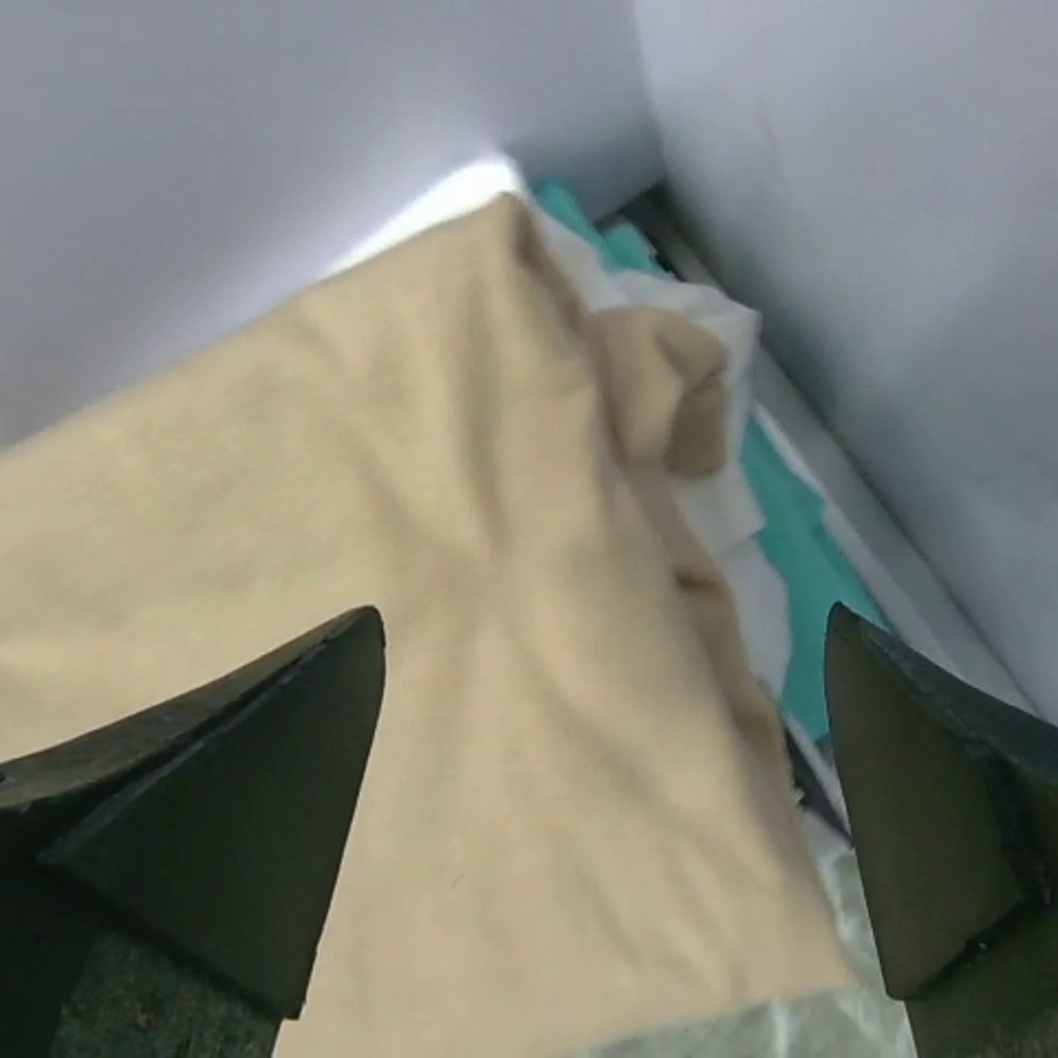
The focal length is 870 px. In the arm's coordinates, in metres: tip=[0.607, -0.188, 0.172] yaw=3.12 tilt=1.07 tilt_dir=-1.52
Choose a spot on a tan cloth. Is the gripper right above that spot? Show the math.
Tan cloth: pixel (433, 441)
Going straight down, the gripper lands at: (644, 648)
Error right in the image ≈ -0.050 m
Error up in the image ≈ 0.050 m
Image right, in the arm's axes = (cos(yaw), sin(yaw)) = (cos(3.12), sin(3.12)) = (-1.000, 0.022)
Image up, in the arm's axes = (-sin(yaw), cos(yaw)) = (-0.022, -1.000)
Move = error right × image right + error up × image up = -0.050 × (-1.000, 0.022) + 0.050 × (-0.022, -1.000) = (0.049, -0.051) m
New position = tip + move = (0.607, -0.188) + (0.049, -0.051) = (0.656, -0.239) m
Distance to move = √(0.049² + (-0.051)²) = 0.071 m
Lined up (within 0.02 m)? 0.071 ≥ 0.02, so no
